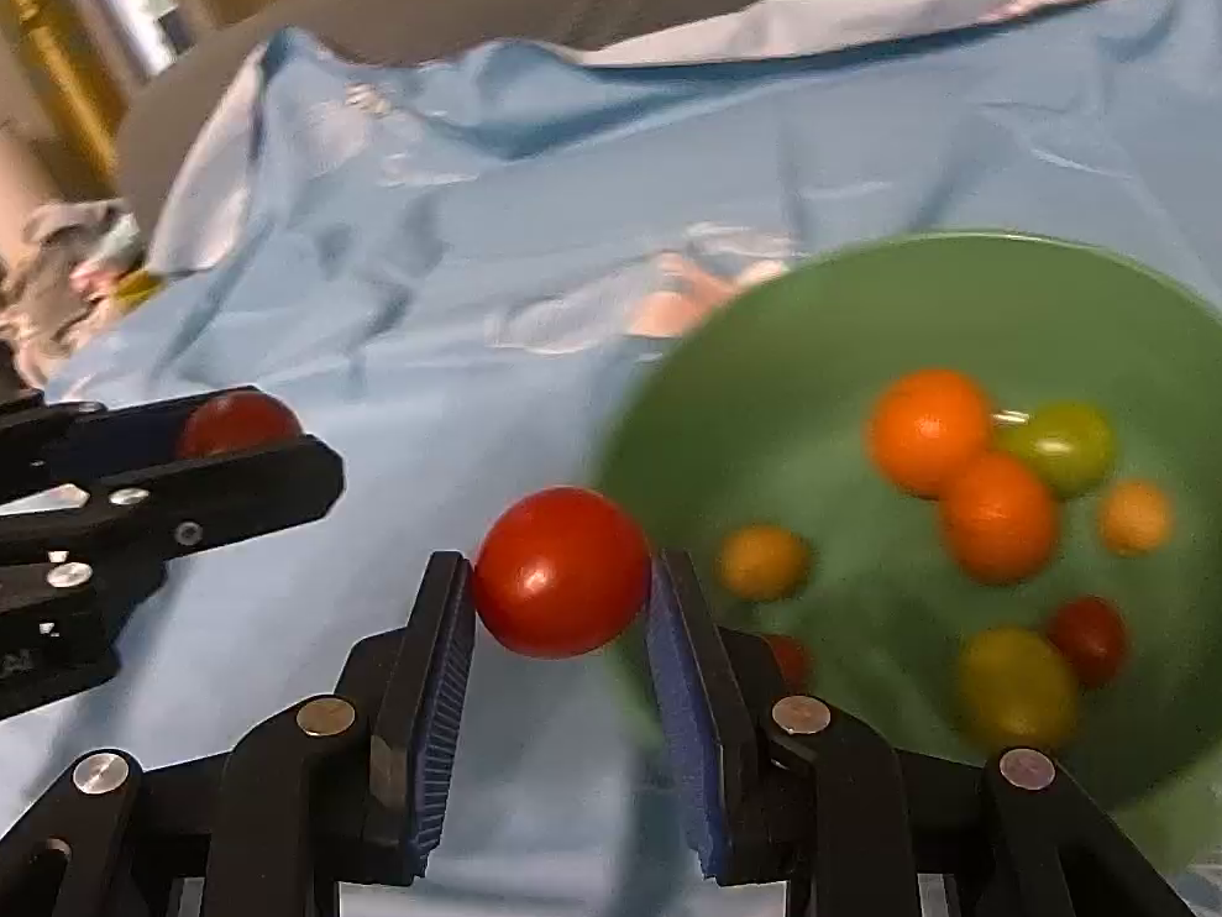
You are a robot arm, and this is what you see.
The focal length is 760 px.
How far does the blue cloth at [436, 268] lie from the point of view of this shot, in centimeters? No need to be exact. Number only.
50

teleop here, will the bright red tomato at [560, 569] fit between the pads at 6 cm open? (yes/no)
yes

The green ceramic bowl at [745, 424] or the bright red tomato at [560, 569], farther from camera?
green ceramic bowl

